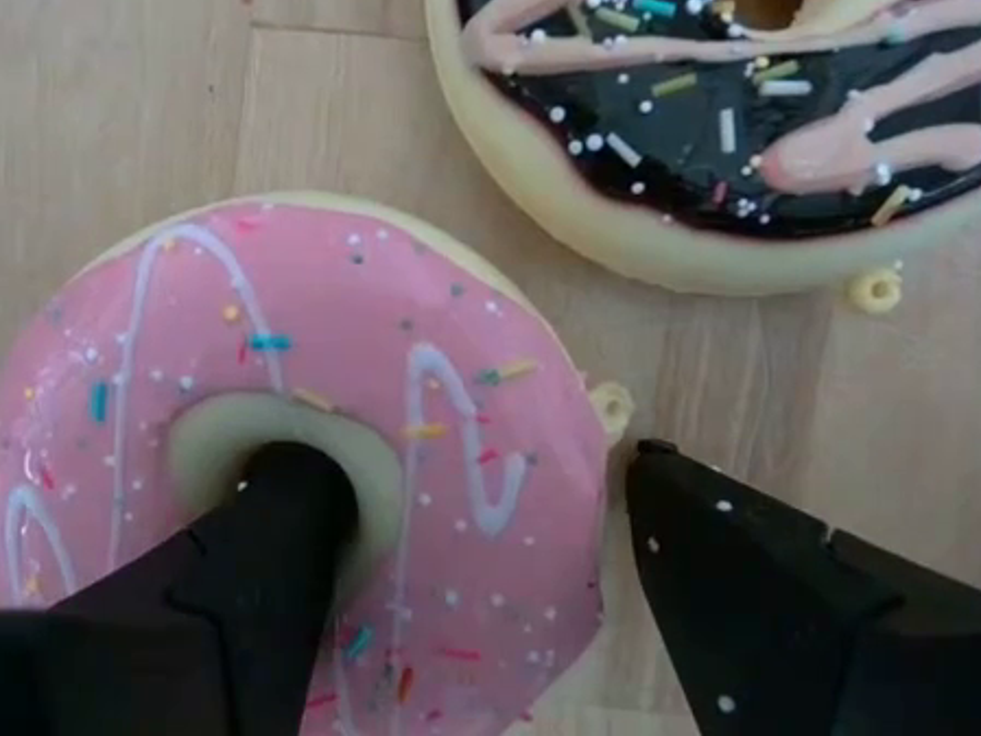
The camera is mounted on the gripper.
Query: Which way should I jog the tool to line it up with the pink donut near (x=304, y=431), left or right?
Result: Left
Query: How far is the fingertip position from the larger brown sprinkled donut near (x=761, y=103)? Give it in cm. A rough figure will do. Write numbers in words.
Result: Six centimetres
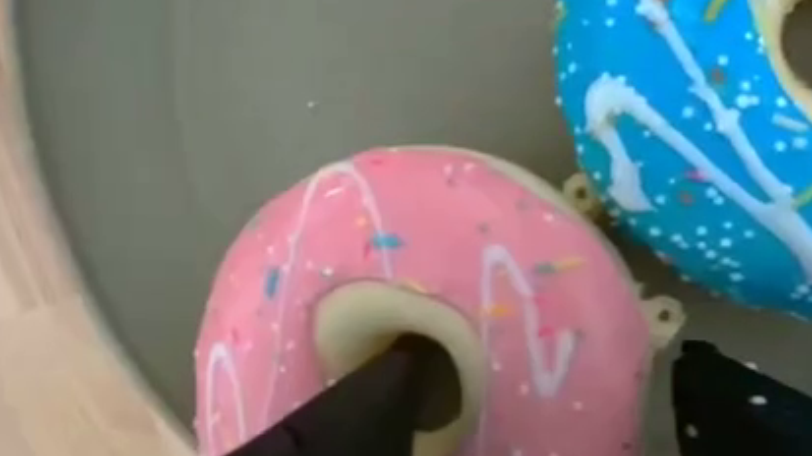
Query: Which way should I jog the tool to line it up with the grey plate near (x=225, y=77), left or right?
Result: Left
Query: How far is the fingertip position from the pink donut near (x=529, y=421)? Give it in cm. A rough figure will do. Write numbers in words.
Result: Two centimetres
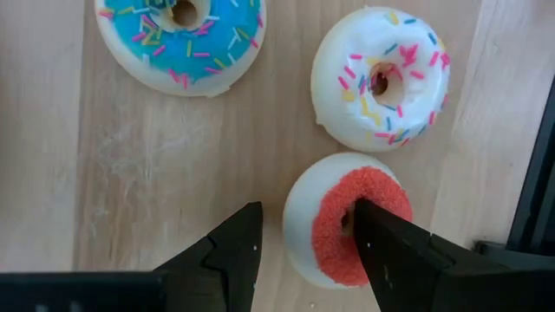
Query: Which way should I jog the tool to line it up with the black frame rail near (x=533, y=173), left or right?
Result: Right
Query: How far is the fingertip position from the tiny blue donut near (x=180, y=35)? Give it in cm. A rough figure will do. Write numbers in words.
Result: Seven centimetres
